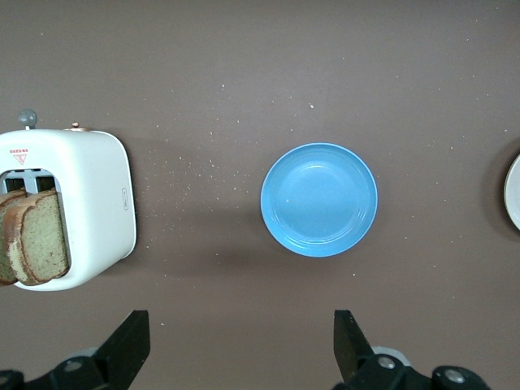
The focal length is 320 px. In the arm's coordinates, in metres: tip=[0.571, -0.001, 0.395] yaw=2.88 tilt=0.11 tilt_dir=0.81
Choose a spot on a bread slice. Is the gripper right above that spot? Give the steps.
Bread slice: at (33, 231)
Spot straight below the gripper: (268, 193)
Offset right in the image ~ -0.270 m
Offset up in the image ~ -0.008 m
Image right, in the arm's axes = (cos(yaw), sin(yaw)) = (cos(2.88), sin(2.88)) = (-0.966, 0.259)
Image up, in the arm's axes = (-sin(yaw), cos(yaw)) = (-0.259, -0.966)
Move = offset right * image right + offset up * image up = -0.270 * (-0.966, 0.259) + (-0.008) * (-0.259, -0.966) = (0.263, -0.062) m
New position = tip + move = (0.571, -0.001) + (0.263, -0.062) = (0.834, -0.063) m
Distance to move = sqrt(0.263**2 + (-0.062)**2) = 0.270 m
Lined up (within 0.02 m)? 0.270 >= 0.02, so no
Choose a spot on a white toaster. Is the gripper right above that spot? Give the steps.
White toaster: at (84, 162)
Spot straight below the gripper: (268, 193)
Offset right in the image ~ -0.247 m
Offset up in the image ~ 0.066 m
Image right, in the arm's axes = (cos(yaw), sin(yaw)) = (cos(2.88), sin(2.88)) = (-0.966, 0.259)
Image up, in the arm's axes = (-sin(yaw), cos(yaw)) = (-0.259, -0.966)
Move = offset right * image right + offset up * image up = -0.247 * (-0.966, 0.259) + 0.066 * (-0.259, -0.966) = (0.222, -0.128) m
New position = tip + move = (0.571, -0.001) + (0.222, -0.128) = (0.793, -0.129) m
Distance to move = sqrt(0.222**2 + (-0.128)**2) = 0.256 m
Lined up (within 0.02 m)? 0.256 >= 0.02, so no
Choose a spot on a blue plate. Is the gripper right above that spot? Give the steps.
Blue plate: at (318, 198)
Spot straight below the gripper: (268, 193)
Offset right in the image ~ 0.088 m
Offset up in the image ~ -0.013 m
Image right, in the arm's axes = (cos(yaw), sin(yaw)) = (cos(2.88), sin(2.88)) = (-0.966, 0.259)
Image up, in the arm's axes = (-sin(yaw), cos(yaw)) = (-0.259, -0.966)
Move = offset right * image right + offset up * image up = 0.088 * (-0.966, 0.259) + (-0.013) * (-0.259, -0.966) = (-0.082, 0.035) m
New position = tip + move = (0.571, -0.001) + (-0.082, 0.035) = (0.489, 0.034) m
Distance to move = sqrt((-0.082)**2 + 0.035**2) = 0.089 m
Lined up (within 0.02 m)? 0.089 >= 0.02, so no
